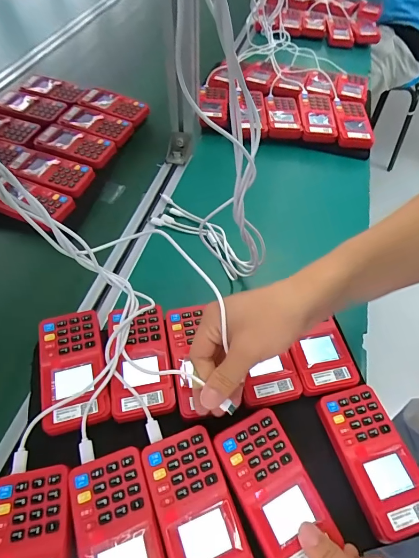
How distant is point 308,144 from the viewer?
0.614 meters

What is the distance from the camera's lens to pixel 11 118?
55.1cm

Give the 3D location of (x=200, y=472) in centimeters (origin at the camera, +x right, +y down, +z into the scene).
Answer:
(-0.7, 16.4, 28.5)

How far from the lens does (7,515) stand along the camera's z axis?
26.4cm

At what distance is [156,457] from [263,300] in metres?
0.163

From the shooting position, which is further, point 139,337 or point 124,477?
point 139,337

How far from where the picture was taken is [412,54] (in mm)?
1251

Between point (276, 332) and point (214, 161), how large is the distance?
0.433 metres

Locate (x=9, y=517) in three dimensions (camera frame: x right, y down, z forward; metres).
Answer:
(-0.156, 0.187, 0.264)

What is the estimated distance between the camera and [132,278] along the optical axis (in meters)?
0.457

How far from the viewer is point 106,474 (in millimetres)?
282

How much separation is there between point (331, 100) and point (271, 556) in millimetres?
706

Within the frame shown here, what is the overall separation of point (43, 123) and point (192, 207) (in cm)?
28.2

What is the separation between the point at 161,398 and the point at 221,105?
1.712 feet

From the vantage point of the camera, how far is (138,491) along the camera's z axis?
277mm

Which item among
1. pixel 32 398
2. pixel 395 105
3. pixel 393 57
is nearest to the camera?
pixel 32 398

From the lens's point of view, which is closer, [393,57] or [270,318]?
[270,318]

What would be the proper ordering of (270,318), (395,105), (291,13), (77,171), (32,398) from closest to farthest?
(270,318), (32,398), (77,171), (291,13), (395,105)

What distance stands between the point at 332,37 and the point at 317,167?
45.4 centimetres

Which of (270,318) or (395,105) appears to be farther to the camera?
(395,105)

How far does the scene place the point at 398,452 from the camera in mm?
307

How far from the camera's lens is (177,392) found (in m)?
0.327

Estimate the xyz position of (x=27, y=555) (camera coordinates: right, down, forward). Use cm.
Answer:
(-13.6, 20.8, 25.2)
